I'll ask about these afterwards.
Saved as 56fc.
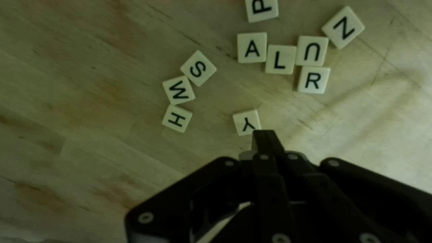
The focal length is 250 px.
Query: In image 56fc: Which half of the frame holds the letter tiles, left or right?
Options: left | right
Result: right
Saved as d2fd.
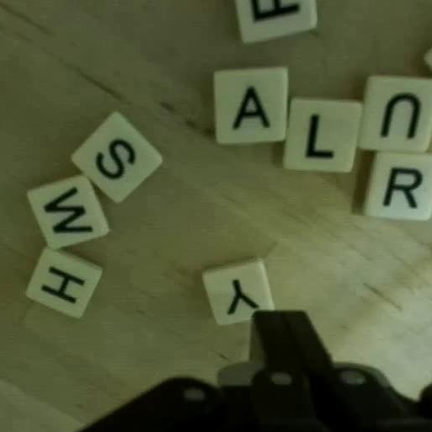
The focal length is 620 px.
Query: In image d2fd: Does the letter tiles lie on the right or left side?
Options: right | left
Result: right
